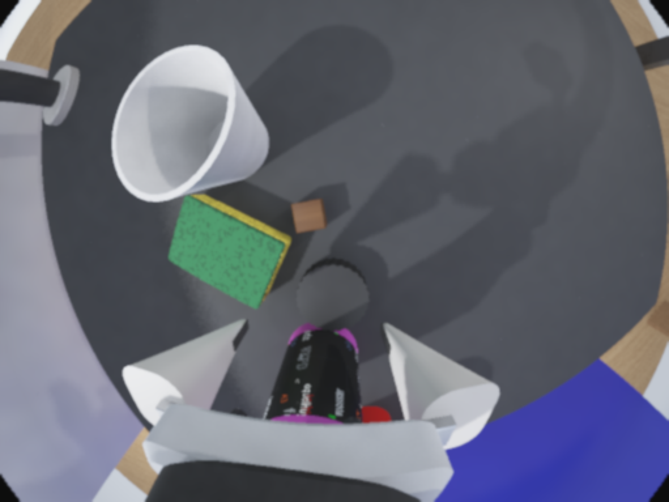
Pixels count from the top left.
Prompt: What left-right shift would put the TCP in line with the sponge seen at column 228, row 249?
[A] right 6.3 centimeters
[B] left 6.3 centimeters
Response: [B]

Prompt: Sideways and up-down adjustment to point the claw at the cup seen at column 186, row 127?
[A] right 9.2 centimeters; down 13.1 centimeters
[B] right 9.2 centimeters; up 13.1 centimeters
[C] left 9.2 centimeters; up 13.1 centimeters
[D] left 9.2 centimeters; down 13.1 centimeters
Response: [C]

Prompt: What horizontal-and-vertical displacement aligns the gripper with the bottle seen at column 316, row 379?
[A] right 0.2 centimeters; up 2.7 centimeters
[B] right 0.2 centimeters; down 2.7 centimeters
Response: [B]

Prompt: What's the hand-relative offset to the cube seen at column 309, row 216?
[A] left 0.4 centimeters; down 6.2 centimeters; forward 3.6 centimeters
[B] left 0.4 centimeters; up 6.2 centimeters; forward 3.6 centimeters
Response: [B]

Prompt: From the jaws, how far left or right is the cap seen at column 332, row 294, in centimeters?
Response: right 1.1 centimeters

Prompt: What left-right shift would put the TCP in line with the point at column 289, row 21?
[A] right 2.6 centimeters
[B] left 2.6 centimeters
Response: [B]

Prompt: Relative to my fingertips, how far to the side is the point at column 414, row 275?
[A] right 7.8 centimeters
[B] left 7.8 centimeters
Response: [A]

